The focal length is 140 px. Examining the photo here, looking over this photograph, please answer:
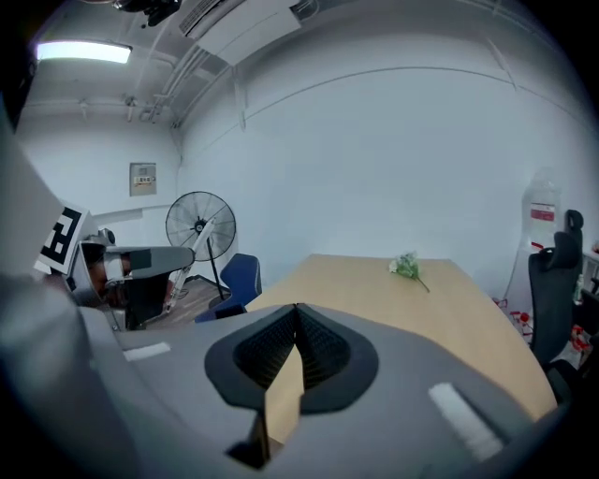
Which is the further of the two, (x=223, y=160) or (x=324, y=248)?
(x=223, y=160)

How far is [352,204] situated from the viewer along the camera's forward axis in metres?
0.919

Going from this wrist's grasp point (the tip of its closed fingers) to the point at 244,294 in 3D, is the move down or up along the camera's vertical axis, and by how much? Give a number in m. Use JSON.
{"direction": "down", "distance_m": 0.363}

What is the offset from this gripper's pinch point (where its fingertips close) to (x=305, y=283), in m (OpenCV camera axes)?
(0.065, 0.189, 0.605)

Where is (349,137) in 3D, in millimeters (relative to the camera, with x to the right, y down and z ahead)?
(380, -686, 822)

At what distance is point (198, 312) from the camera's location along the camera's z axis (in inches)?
60.66

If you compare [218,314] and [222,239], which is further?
[222,239]

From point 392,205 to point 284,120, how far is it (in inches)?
43.04

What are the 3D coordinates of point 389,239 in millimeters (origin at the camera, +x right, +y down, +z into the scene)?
(636, 23, 840)

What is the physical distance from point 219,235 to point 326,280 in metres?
1.340

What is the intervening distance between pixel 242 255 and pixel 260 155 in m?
0.924

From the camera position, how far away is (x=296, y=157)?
1044 mm

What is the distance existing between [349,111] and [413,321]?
1.241 meters

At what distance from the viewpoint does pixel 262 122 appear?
1.120 metres

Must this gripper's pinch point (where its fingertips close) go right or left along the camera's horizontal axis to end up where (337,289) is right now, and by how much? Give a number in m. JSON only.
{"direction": "right", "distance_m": 0.205}

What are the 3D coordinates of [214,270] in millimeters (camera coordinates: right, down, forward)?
(-983, 425, 1592)

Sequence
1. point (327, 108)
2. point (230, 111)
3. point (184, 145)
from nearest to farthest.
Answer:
point (327, 108) < point (230, 111) < point (184, 145)

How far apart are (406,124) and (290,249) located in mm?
1284

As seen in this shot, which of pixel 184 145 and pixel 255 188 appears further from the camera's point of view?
pixel 184 145

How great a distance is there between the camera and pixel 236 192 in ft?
4.738

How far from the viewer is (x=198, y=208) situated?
54.24 inches

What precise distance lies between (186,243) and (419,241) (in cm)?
214.0

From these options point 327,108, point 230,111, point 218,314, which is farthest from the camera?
point 230,111

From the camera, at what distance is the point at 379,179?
798mm

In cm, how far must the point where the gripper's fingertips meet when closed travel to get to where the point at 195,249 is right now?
14.9

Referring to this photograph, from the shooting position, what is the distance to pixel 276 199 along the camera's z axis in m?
1.214

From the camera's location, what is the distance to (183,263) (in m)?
0.141
